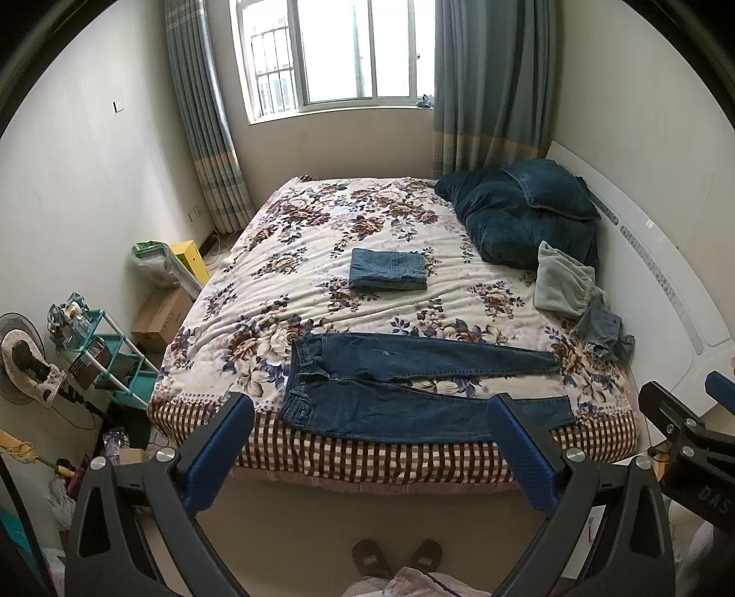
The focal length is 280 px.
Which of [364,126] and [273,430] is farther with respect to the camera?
[364,126]

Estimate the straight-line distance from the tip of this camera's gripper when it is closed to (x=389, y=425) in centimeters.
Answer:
65.3

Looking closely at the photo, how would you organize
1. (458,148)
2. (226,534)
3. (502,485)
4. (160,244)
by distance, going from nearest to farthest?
(502,485)
(226,534)
(160,244)
(458,148)

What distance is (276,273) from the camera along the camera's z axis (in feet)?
3.958

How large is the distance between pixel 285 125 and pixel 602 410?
8.283ft

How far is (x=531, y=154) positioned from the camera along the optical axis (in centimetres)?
158.8

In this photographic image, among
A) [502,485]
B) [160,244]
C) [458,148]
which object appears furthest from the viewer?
[458,148]

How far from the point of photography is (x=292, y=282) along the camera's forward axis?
1156mm

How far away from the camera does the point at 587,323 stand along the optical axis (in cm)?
87.4

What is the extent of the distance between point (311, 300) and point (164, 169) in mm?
1801

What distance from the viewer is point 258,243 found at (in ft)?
4.579

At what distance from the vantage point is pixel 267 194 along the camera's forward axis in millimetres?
2214

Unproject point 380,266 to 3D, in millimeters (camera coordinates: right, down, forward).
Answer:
(42, -185, 1125)

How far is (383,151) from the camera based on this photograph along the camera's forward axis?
6.118 ft

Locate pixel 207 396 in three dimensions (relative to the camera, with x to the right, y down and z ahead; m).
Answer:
(-0.541, 0.282, 0.800)

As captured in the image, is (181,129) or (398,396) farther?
(181,129)

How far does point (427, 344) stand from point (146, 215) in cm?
207.1

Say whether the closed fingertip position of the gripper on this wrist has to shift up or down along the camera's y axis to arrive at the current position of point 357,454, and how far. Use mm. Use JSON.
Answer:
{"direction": "down", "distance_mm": 337}

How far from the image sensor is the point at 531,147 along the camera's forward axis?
61.17 inches

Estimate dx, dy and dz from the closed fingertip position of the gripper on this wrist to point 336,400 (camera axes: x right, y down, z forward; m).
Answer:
(-0.096, 0.220, 0.655)

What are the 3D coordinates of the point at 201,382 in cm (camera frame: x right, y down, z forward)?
(-59.2, 24.7, 84.2)

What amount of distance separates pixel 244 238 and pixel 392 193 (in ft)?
3.071

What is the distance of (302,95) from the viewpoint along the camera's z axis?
1.647m

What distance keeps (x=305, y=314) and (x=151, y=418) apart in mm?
764

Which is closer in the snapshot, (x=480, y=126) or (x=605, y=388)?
(x=605, y=388)

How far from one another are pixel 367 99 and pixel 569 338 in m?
2.040

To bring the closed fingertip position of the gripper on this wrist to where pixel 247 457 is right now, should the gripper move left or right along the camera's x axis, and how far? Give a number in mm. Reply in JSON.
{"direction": "left", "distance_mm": 350}
